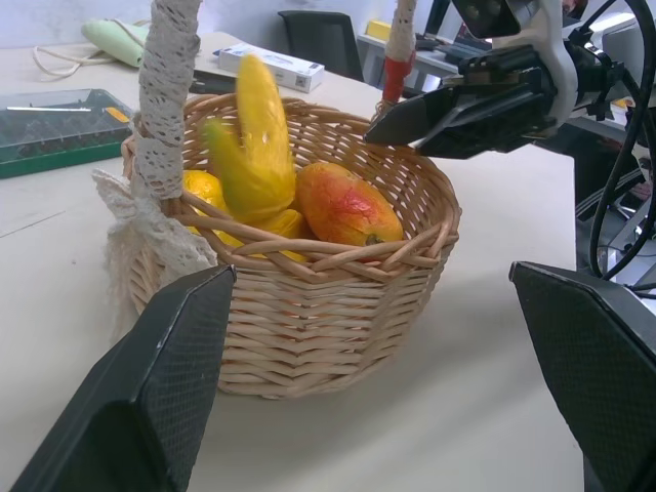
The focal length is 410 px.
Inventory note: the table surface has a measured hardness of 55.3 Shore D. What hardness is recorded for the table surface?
The table surface's recorded hardness is 55.3 Shore D.
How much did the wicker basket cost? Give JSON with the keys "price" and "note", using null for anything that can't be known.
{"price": null, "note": "The photo doesn't show what the basket cost."}
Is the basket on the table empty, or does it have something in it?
The basket has fruit in it.
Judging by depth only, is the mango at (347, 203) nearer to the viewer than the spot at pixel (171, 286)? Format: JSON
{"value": false}
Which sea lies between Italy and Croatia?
The Adriatic Sea
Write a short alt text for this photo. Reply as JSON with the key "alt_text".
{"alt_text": "A wicker basket of yellow and red-orange fruit on a pale table, with black robot grippers around it"}
